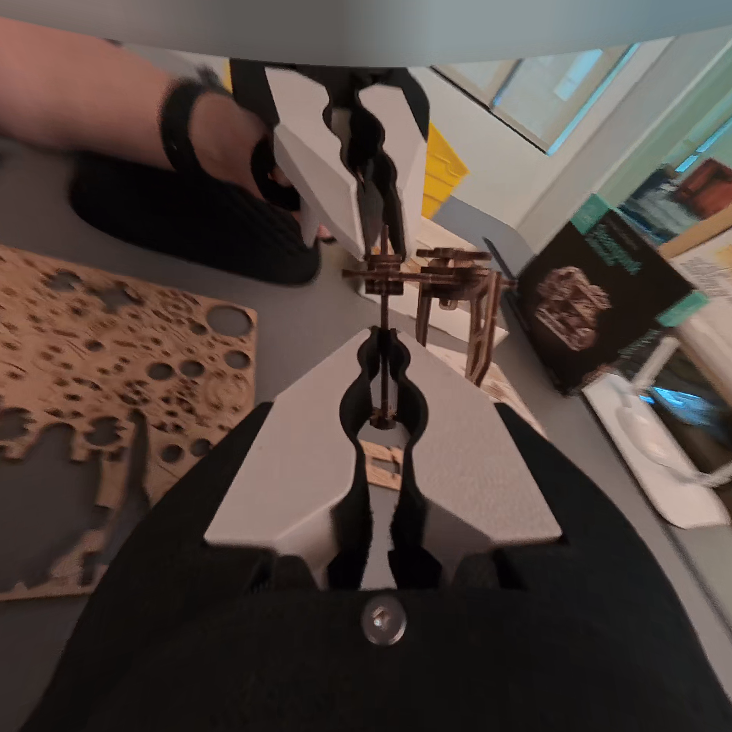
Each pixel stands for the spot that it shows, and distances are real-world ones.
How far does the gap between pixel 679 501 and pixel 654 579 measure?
496 millimetres

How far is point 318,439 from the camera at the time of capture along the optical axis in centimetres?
8.6

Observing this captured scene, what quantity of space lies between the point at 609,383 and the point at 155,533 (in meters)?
0.610

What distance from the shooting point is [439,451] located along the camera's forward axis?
0.080 meters

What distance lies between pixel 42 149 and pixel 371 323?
28.0 centimetres

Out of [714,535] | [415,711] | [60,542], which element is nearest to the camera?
[415,711]

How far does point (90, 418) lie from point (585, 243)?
0.504 meters

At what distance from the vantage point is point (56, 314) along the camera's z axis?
21.3cm

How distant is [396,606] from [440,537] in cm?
2.0

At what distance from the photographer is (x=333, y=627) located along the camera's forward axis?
5.0 centimetres

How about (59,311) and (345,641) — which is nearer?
(345,641)

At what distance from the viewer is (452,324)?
39.0 centimetres

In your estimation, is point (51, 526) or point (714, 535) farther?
point (714, 535)

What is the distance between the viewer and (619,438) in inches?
16.97

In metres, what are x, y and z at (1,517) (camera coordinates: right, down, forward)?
(-0.138, 0.058, 0.153)

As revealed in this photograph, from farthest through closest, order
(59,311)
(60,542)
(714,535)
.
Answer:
(714,535) > (59,311) > (60,542)

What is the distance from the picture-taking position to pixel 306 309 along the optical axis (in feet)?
1.034

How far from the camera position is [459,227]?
2.122ft

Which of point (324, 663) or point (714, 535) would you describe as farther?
point (714, 535)

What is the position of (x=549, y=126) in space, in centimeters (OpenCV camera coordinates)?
(150.5, -193.8, 285.2)

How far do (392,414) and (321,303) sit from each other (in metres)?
0.201

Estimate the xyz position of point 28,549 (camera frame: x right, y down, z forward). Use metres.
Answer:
(-0.126, 0.069, 0.151)

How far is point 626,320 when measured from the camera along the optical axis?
374 mm
